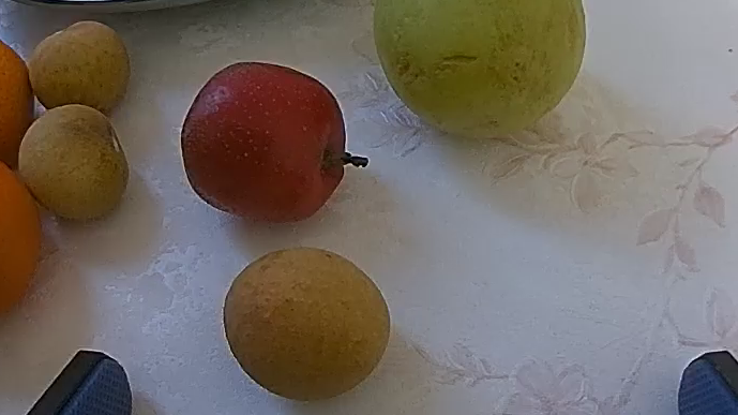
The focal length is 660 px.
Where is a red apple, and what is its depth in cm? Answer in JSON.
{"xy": [265, 133], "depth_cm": 11.7}
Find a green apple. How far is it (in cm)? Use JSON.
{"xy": [479, 12], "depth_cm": 12.0}
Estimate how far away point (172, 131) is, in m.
0.15
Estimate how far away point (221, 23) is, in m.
0.17
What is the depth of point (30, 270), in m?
0.11
